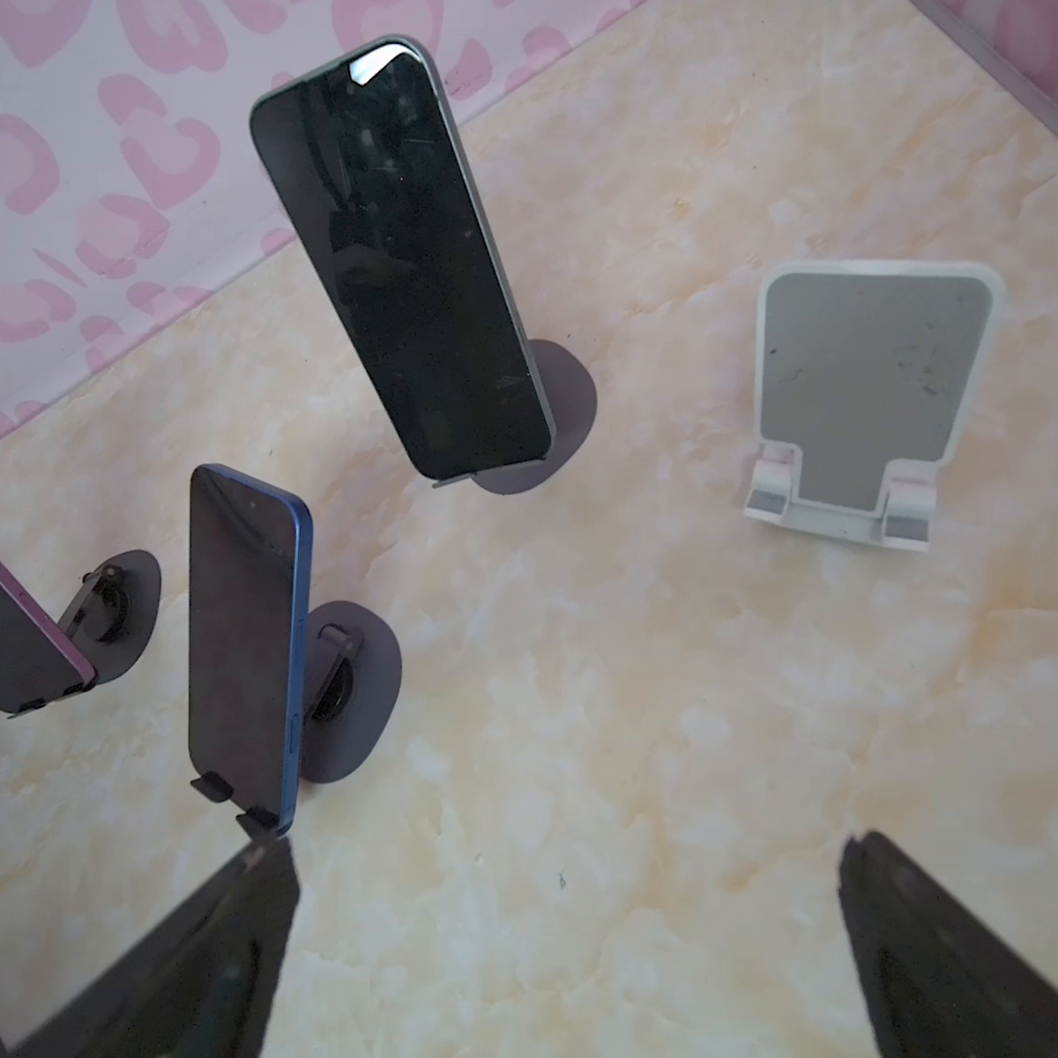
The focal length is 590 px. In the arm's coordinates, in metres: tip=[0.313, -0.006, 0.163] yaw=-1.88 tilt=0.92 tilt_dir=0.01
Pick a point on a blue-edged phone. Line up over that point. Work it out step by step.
Blue-edged phone: at (252, 526)
Spot straight below the gripper: (706, 822)
Error right in the picture: about -0.158 m
Error up in the picture: about 0.105 m
Picture right, in the arm's axes = (cos(yaw), sin(yaw)) = (cos(-1.88), sin(-1.88)) = (-0.304, -0.953)
Picture up, in the arm's axes = (-sin(yaw), cos(yaw)) = (0.953, -0.304)
Move = error right * picture right + error up * picture up = -0.158 * (-0.304, -0.953) + 0.105 * (0.953, -0.304) = (0.148, 0.119) m
Goal = tip + move = (0.313, -0.006) + (0.148, 0.119) = (0.461, 0.113) m
Distance to move = sqrt(0.148^2 + 0.119^2) = 0.190 m
Lined up already (within 0.02 m)? 0.190 >= 0.02, so no
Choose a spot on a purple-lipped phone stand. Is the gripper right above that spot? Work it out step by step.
Purple-lipped phone stand: at (569, 387)
Spot straight below the gripper: (706, 822)
Error right in the picture: about -0.051 m
Error up in the picture: about 0.197 m
Picture right, in the arm's axes = (cos(yaw), sin(yaw)) = (cos(-1.88), sin(-1.88)) = (-0.304, -0.953)
Picture up, in the arm's axes = (-sin(yaw), cos(yaw)) = (0.953, -0.304)
Move = error right * picture right + error up * picture up = -0.051 * (-0.304, -0.953) + 0.197 * (0.953, -0.304) = (0.203, -0.011) m
Goal = tip + move = (0.313, -0.006) + (0.203, -0.011) = (0.516, -0.017) m
Distance to move = sqrt(0.203^2 + (-0.011)^2) = 0.203 m
Lined up (within 0.02 m)? 0.203 >= 0.02, so no
